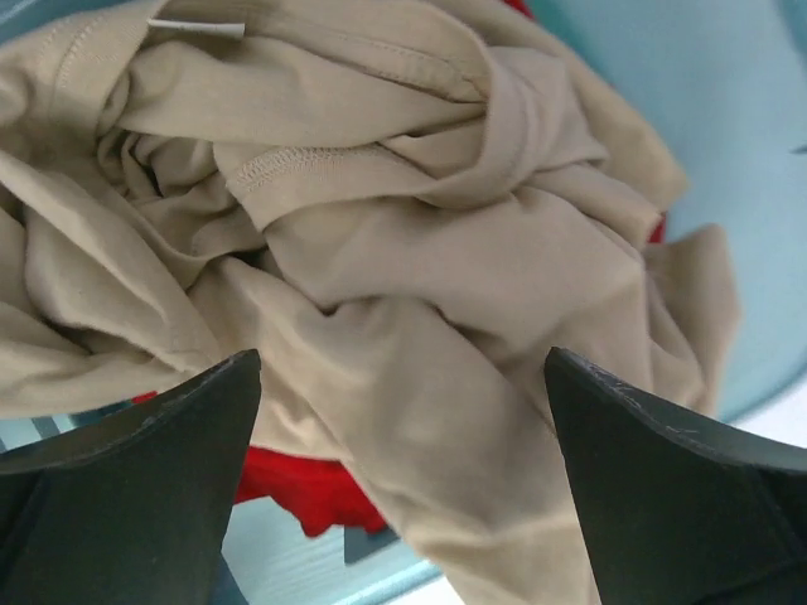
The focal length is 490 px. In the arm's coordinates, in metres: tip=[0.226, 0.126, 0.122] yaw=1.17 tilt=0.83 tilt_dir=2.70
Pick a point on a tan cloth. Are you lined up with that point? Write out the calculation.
Tan cloth: at (452, 194)
Where the gripper would land if lowered vertically: (391, 362)
Gap right in the image ≈ 0.019 m
Gap up in the image ≈ 0.050 m
Image right, in the arm's axes = (cos(yaw), sin(yaw)) = (cos(1.17), sin(1.17)) = (0.390, 0.921)
Image up, in the arm's axes = (-sin(yaw), cos(yaw)) = (-0.921, 0.390)
Move = gap right * image right + gap up * image up = 0.019 * (0.390, 0.921) + 0.050 * (-0.921, 0.390) = (-0.039, 0.037) m
Goal = tip + move = (0.226, 0.126) + (-0.039, 0.037) = (0.187, 0.163) m
Distance to move = sqrt((-0.039)^2 + 0.037^2) = 0.054 m
Lined up (within 0.02 m)? 0.054 >= 0.02, so no
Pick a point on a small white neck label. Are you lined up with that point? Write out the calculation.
Small white neck label: at (231, 30)
Where the gripper would land if lowered vertically: (391, 362)
Gap right in the image ≈ -0.055 m
Gap up in the image ≈ 0.114 m
Image right, in the arm's axes = (cos(yaw), sin(yaw)) = (cos(1.17), sin(1.17)) = (0.390, 0.921)
Image up, in the arm's axes = (-sin(yaw), cos(yaw)) = (-0.921, 0.390)
Move = gap right * image right + gap up * image up = -0.055 * (0.390, 0.921) + 0.114 * (-0.921, 0.390) = (-0.126, -0.006) m
Goal = tip + move = (0.226, 0.126) + (-0.126, -0.006) = (0.100, 0.120) m
Distance to move = sqrt((-0.126)^2 + (-0.006)^2) = 0.126 m
Lined up (within 0.02 m)? 0.126 >= 0.02, so no
